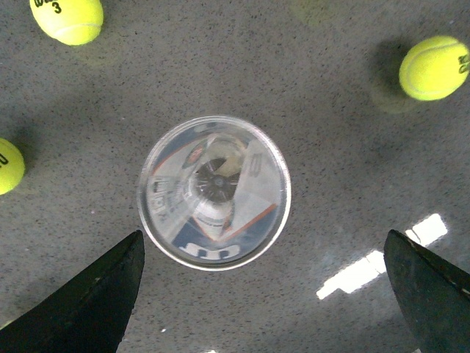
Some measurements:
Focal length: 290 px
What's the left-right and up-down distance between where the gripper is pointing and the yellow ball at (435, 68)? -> 20.1 cm to the right, 2.0 cm up
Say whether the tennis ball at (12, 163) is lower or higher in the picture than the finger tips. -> higher
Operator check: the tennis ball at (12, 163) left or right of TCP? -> left
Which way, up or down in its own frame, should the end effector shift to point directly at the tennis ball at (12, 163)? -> down
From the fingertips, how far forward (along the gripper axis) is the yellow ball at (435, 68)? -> 24.3 cm
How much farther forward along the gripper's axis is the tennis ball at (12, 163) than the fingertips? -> 19.7 cm
